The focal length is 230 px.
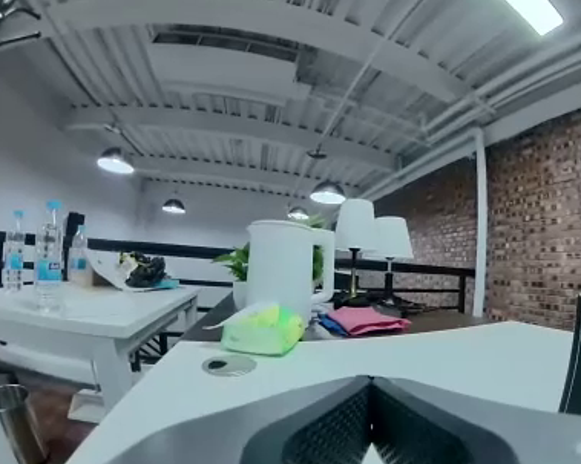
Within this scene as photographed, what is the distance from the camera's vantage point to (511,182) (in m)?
1.638

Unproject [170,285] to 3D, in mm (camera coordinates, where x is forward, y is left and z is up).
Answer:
(1036, 543, -223)

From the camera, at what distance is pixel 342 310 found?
55.6 cm

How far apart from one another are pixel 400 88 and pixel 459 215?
1762 millimetres

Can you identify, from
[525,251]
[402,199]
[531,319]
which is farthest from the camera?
[402,199]

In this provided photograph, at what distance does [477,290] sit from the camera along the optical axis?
1813 mm

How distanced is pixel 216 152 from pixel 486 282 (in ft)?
17.286

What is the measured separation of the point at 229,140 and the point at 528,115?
4649mm

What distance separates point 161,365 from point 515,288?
8.302 feet

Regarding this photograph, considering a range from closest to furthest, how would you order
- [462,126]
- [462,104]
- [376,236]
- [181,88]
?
[376,236] < [462,104] < [462,126] < [181,88]

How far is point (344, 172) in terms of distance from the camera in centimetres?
507.2

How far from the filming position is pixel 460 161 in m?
2.475

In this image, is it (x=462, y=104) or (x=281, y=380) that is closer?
(x=281, y=380)

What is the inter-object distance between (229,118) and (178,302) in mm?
3654

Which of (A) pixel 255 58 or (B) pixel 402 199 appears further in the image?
(B) pixel 402 199

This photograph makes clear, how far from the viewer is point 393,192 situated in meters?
4.218

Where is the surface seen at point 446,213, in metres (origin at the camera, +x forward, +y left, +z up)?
(2.641, -2.064, 0.306)

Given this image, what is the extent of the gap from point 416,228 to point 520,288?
199.6cm

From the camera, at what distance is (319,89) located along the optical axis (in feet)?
8.630

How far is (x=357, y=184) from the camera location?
5425 millimetres

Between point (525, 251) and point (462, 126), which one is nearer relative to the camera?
point (525, 251)

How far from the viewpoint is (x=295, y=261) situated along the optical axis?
49.5cm

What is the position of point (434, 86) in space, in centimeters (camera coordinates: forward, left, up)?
(190.3, -134.9, 157.9)
